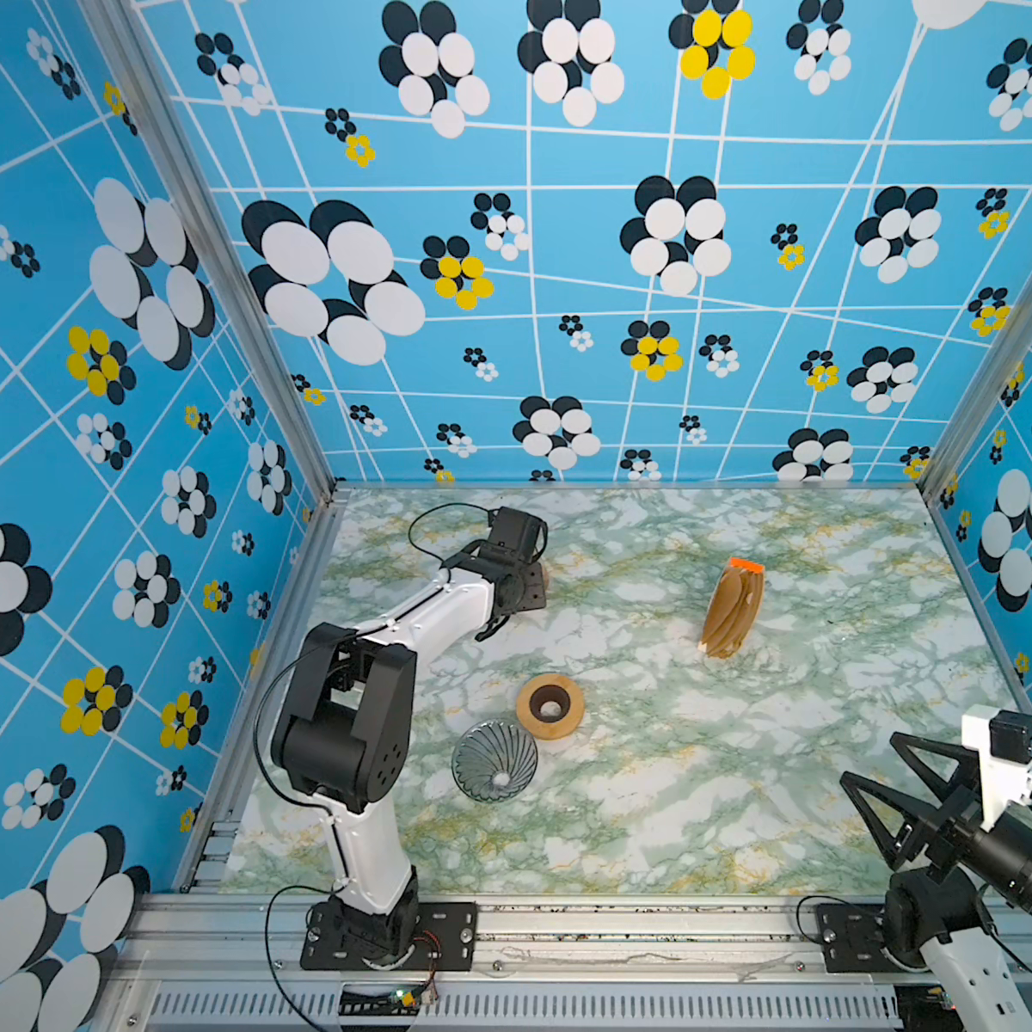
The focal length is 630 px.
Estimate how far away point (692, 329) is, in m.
1.024
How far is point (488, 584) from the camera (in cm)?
67.7
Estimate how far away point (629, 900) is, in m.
0.788
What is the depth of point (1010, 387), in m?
1.041
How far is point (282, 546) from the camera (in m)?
1.145
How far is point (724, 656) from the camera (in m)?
0.985
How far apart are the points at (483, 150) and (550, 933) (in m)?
0.992
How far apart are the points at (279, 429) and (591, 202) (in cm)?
65.8
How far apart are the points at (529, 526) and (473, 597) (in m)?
0.163
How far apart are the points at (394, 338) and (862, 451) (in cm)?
86.8
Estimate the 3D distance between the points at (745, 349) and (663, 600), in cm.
44.2
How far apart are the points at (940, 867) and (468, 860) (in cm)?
54.8
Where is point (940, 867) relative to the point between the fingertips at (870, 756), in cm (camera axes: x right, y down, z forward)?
1.8, 6.0, -8.7
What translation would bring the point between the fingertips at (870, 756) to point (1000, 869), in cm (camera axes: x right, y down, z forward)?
6.0, 5.6, -9.7
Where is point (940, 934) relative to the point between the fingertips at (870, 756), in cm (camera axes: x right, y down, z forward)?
8.6, 19.0, 3.6
